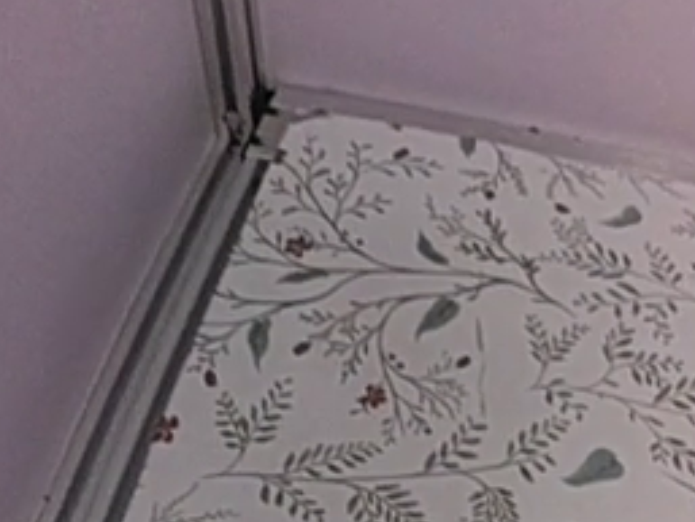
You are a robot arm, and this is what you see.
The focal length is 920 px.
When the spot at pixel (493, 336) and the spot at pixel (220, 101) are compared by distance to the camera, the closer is the spot at pixel (493, 336).
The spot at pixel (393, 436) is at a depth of 17.7 in.
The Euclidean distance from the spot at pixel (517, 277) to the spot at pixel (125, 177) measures 8.9 in.
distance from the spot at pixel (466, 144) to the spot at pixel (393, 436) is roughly 8.2 in
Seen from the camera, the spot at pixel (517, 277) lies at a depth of 19.9 in.
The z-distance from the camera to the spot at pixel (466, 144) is 22.5 in.
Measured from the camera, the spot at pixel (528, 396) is 18.1 in away.
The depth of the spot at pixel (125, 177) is 20.1 in.
